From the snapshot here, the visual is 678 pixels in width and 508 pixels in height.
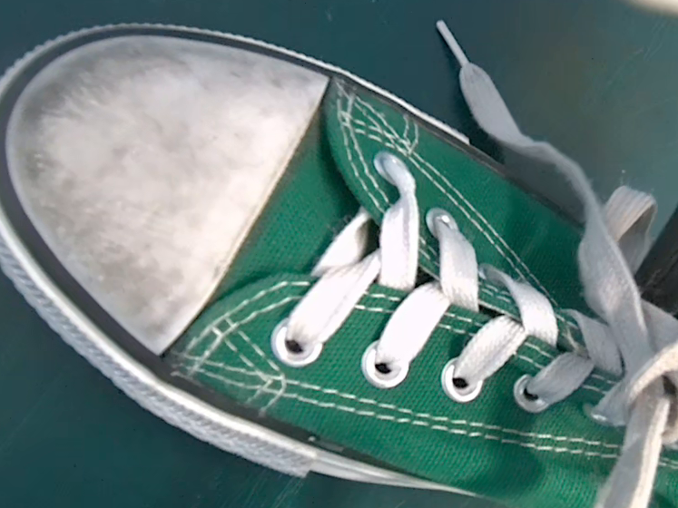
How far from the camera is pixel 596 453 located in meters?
0.125

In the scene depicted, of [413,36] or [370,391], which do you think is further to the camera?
[413,36]

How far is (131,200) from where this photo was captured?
0.455 feet

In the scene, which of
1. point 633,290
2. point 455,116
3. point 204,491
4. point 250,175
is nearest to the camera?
point 633,290

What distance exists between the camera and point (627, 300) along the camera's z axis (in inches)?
4.74

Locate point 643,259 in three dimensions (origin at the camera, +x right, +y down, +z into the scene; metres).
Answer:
(0.071, 0.001, 0.132)

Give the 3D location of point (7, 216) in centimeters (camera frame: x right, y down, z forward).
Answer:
(-5.7, -0.6, 14.0)

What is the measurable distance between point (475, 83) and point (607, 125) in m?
0.050

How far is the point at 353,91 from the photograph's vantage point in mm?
154

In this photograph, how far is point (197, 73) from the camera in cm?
14.8

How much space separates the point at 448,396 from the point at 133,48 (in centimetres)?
9.5

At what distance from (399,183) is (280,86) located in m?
0.033

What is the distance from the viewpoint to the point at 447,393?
0.130 m

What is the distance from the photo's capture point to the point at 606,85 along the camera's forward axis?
0.201 meters

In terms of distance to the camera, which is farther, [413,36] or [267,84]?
[413,36]

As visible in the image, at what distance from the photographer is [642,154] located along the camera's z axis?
195 mm

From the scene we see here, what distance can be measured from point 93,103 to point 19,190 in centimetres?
2.0

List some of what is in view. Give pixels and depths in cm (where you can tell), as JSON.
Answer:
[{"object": "green sneaker", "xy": [479, 457], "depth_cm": 12.7}, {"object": "knot", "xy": [668, 386], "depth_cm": 11.2}, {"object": "white lace", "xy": [609, 246]}]
